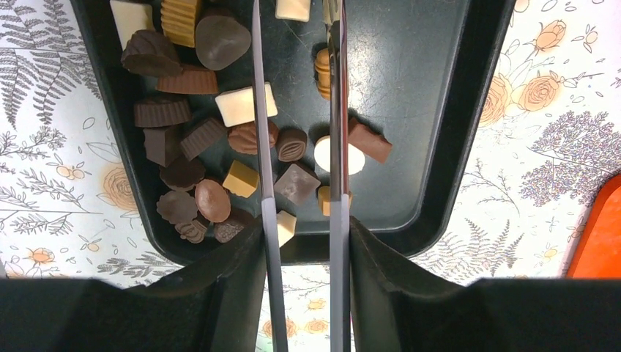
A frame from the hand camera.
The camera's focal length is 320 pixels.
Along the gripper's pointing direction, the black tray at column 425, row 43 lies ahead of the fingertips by 11.9 cm.
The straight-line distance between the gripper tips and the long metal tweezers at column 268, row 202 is 3.1 cm.
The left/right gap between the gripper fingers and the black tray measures 7.7 cm to the right.
